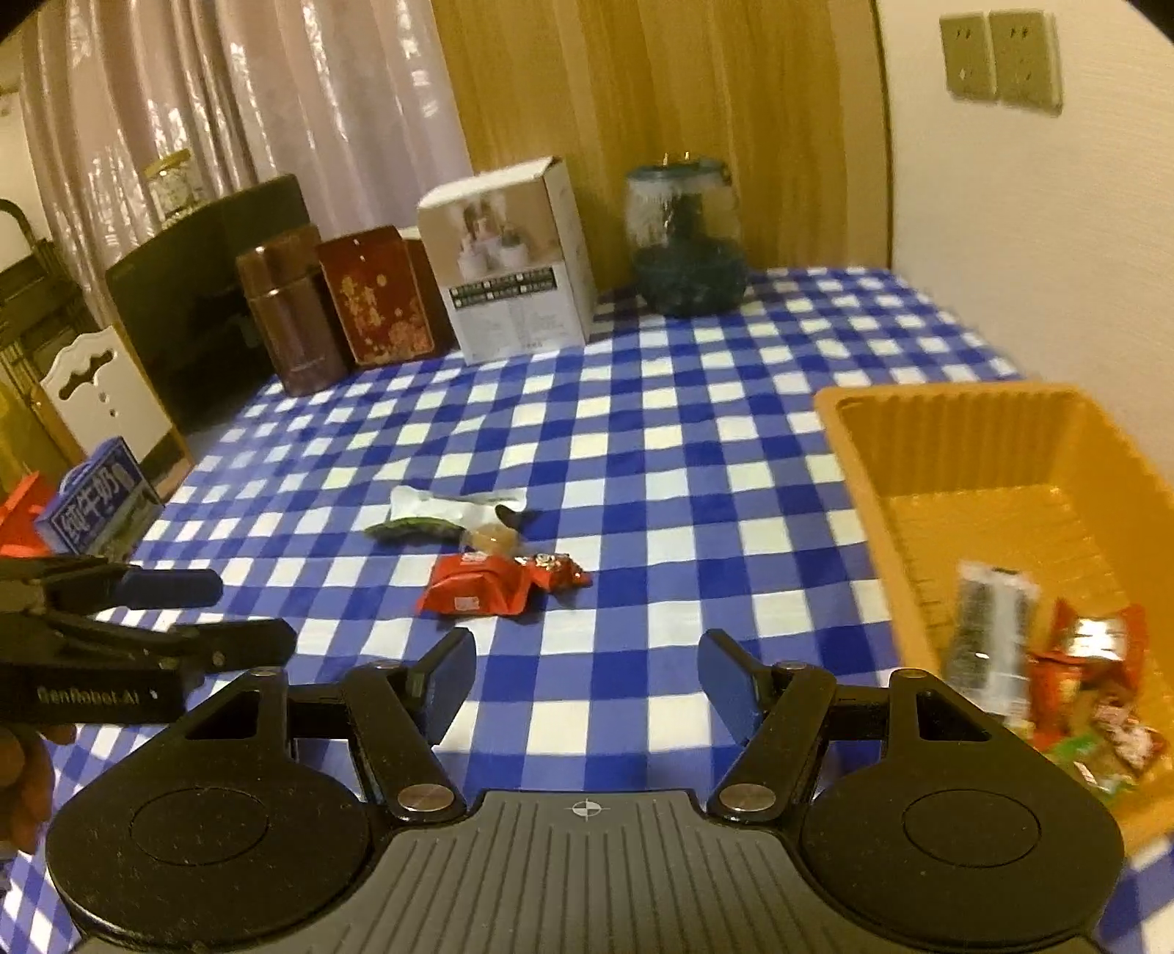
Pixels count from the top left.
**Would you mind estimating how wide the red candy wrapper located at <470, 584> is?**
Roughly 0.035 metres.

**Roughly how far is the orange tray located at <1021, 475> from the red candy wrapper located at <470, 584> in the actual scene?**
Roughly 0.351 metres.

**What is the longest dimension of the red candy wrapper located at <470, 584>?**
Roughly 0.057 metres.

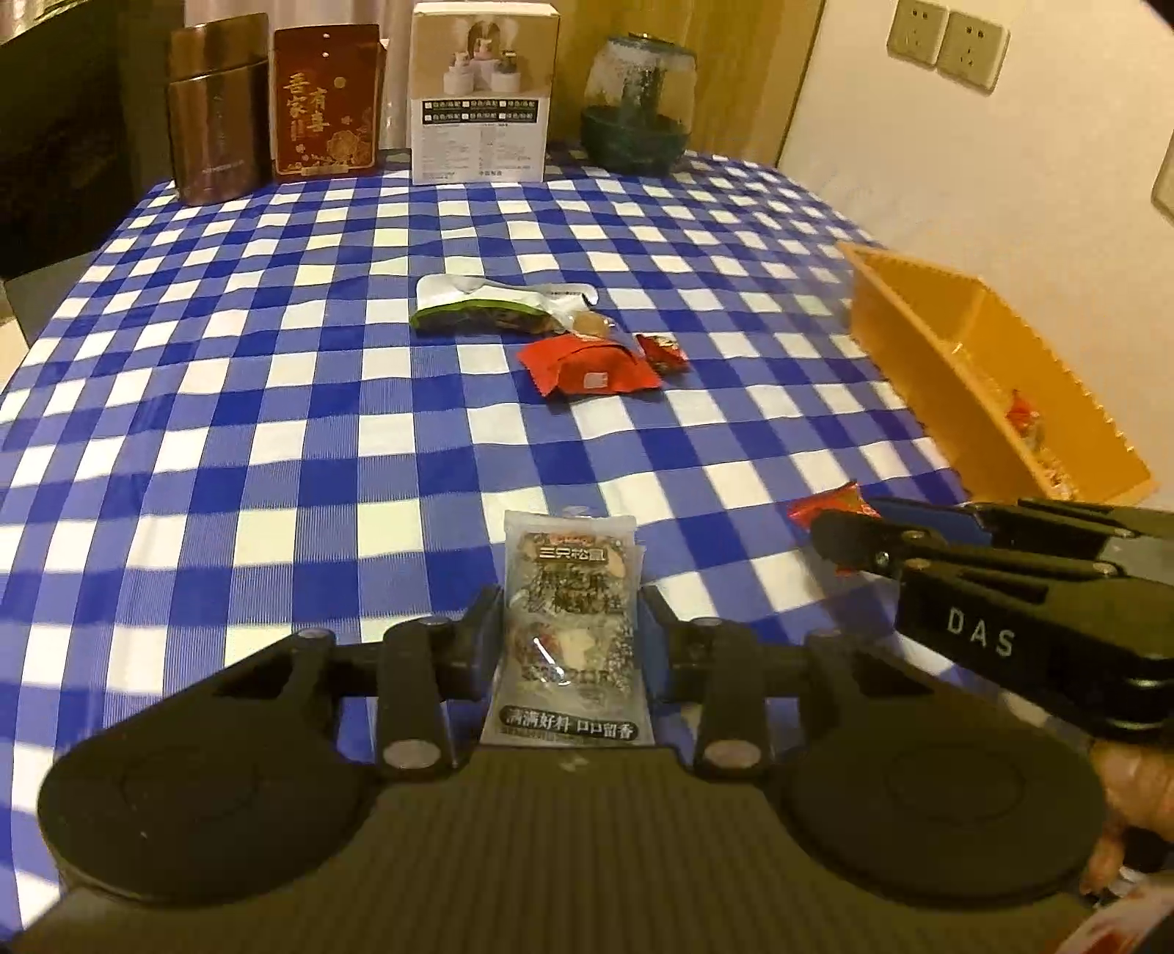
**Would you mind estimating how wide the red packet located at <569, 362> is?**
Roughly 0.029 metres.

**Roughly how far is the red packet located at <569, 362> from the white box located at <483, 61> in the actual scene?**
Roughly 0.344 metres.

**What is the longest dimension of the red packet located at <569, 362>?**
Roughly 0.065 metres.

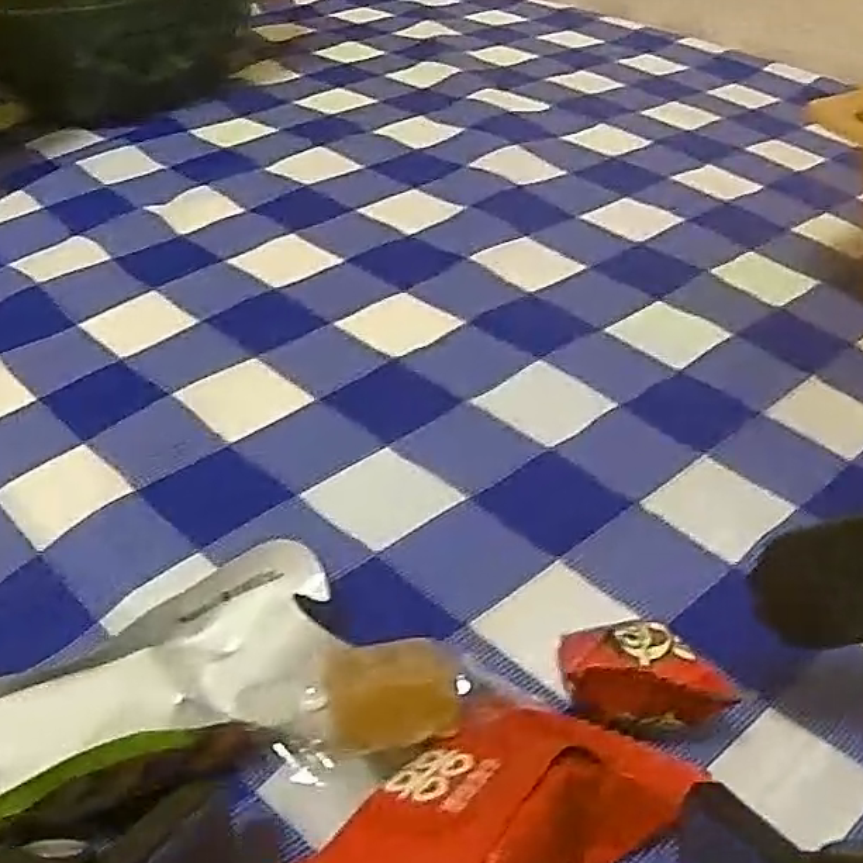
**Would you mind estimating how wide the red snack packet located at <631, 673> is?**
Roughly 0.026 metres.

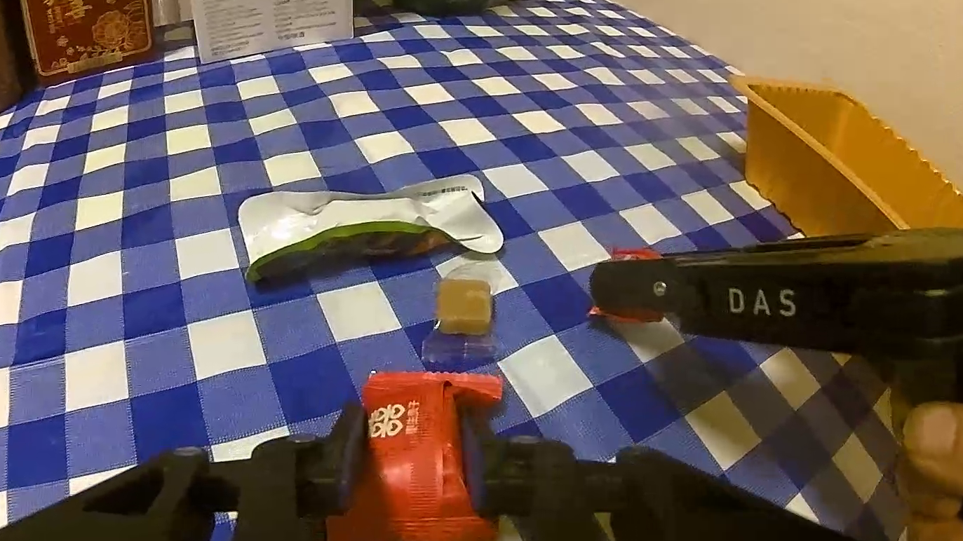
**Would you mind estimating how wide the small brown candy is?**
Roughly 0.022 metres.

